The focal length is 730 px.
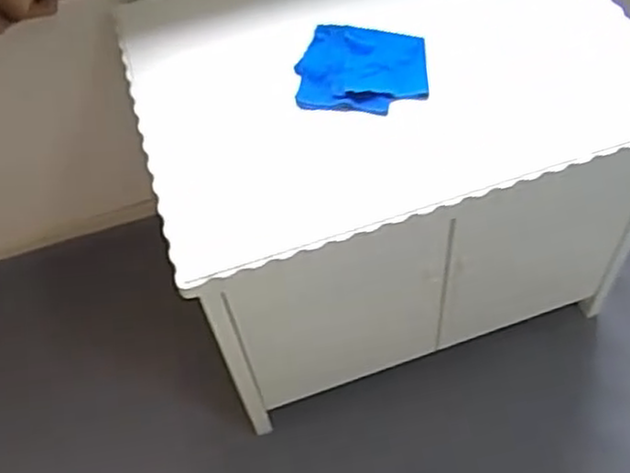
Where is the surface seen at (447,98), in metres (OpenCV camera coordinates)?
(0.197, -0.205, 1.072)

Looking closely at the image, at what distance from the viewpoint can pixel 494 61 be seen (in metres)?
1.095

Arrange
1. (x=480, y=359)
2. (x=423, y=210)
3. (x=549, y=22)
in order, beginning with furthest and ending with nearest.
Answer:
1. (x=480, y=359)
2. (x=549, y=22)
3. (x=423, y=210)

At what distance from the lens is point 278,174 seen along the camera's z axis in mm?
1037

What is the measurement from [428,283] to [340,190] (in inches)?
10.06

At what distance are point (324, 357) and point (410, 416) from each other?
276 millimetres

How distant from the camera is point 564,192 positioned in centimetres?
101.9

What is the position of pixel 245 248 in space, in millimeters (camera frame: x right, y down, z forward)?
(-90, 15, 963)

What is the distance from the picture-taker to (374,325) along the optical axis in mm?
1254

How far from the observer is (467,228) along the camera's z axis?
1042 millimetres

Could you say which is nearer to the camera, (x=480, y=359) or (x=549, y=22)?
(x=549, y=22)

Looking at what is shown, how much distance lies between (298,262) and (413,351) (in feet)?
1.558

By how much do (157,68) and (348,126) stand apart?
346 millimetres

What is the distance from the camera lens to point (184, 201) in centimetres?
103.0

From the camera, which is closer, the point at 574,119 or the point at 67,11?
the point at 574,119

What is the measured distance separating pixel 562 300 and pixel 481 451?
317mm

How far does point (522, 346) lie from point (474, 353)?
93 millimetres

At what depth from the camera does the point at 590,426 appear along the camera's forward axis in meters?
1.251

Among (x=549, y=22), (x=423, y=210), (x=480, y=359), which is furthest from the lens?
(x=480, y=359)

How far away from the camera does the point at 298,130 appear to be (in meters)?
1.086

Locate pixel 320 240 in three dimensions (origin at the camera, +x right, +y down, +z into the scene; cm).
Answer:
(0.8, 0.5, 96.1)

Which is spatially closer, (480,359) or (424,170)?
(424,170)

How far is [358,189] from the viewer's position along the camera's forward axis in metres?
0.993
